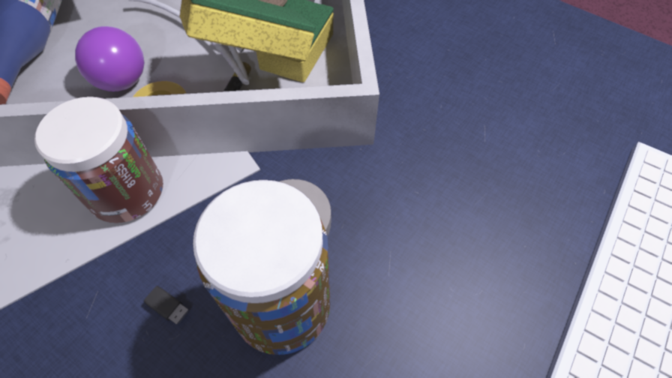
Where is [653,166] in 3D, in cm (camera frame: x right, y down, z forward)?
(30.7, -2.2, 44.4)

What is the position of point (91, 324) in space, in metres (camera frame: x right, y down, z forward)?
(-0.203, 0.112, 0.382)

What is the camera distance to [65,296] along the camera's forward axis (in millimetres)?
394

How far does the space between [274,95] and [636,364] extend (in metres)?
0.362

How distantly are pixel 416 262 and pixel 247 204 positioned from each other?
0.191 meters

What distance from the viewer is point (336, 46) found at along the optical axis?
0.548 m

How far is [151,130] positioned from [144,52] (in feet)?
0.535

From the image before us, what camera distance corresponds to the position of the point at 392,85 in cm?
51.9

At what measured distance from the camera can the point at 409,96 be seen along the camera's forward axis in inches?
20.13

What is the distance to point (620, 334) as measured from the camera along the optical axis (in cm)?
36.0

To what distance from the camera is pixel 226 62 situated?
0.534 m

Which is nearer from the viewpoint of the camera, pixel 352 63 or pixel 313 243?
pixel 313 243

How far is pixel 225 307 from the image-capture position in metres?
0.273

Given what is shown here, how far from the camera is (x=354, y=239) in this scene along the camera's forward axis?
42.1 cm

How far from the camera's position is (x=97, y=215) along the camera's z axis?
414 millimetres

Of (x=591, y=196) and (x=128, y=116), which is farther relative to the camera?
(x=591, y=196)

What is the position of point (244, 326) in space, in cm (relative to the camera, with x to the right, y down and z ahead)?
(-5.9, 9.0, 30.0)

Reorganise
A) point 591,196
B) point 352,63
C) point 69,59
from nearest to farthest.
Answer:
point 591,196, point 352,63, point 69,59

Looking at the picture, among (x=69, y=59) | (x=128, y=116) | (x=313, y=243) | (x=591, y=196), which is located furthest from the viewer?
(x=69, y=59)

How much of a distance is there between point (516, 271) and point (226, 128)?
0.967ft

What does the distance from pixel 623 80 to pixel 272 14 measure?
1.314 feet

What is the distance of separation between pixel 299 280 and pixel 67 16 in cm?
52.3
